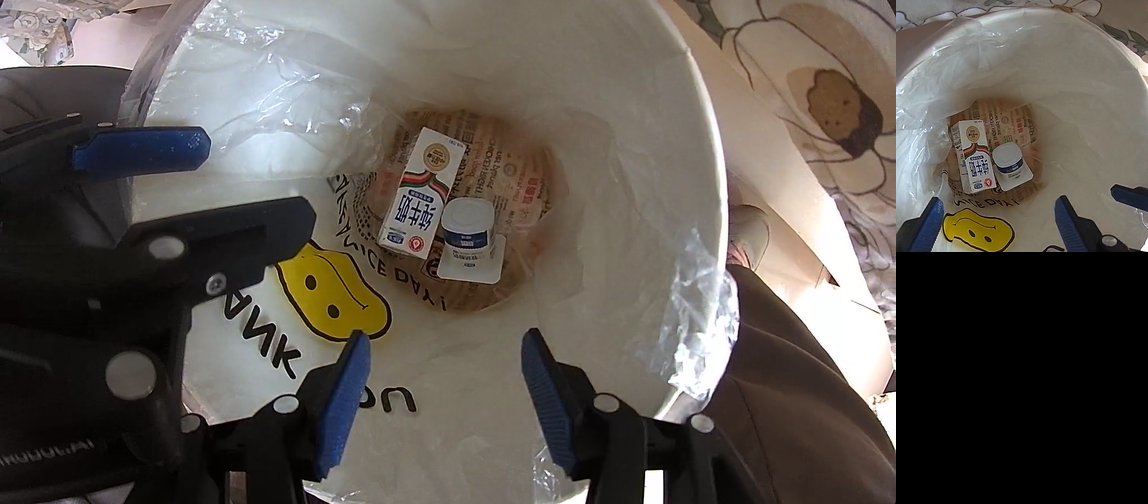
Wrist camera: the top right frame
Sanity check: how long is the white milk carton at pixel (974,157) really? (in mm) Maybe 120 mm.
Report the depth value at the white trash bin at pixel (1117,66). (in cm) 13.6 cm, roughly.
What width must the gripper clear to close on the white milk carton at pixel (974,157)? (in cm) Probably around 5.6 cm.
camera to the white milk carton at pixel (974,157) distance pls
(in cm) That's 33.8 cm.
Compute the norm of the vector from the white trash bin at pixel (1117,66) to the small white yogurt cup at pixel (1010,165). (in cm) Roughly 22.9 cm in a straight line.
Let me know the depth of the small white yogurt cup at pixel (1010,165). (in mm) Depth: 331 mm.
